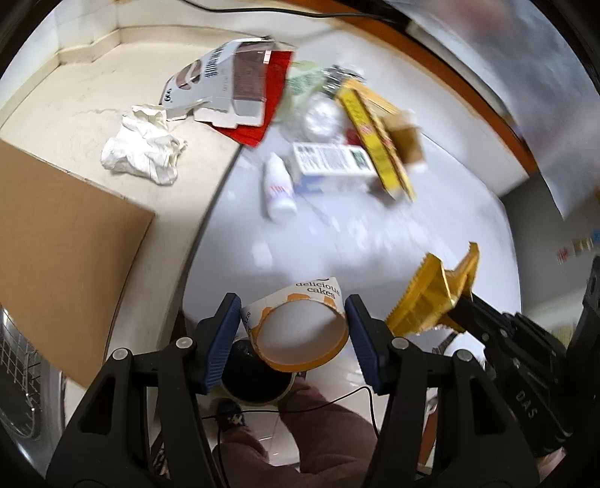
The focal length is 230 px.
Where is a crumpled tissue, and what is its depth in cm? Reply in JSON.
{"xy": [142, 149], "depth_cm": 14.7}
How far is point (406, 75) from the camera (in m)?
0.28
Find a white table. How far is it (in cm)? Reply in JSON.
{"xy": [375, 240], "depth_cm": 22.7}
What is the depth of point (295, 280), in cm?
18.4
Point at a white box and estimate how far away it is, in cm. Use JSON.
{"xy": [330, 165], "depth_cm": 19.8}
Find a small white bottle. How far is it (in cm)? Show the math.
Position in the image: (277, 191)
Edge pixels: (263, 189), (292, 185)
Apparent size = sqrt((292 - 263)^2 + (189 - 185)^2) = 29 px
Real size ≈ 2.4 cm
Distance from the camera = focal length * real size / apparent size = 230 * 2.4 / 29 = 19.0 cm
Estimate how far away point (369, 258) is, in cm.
21.7
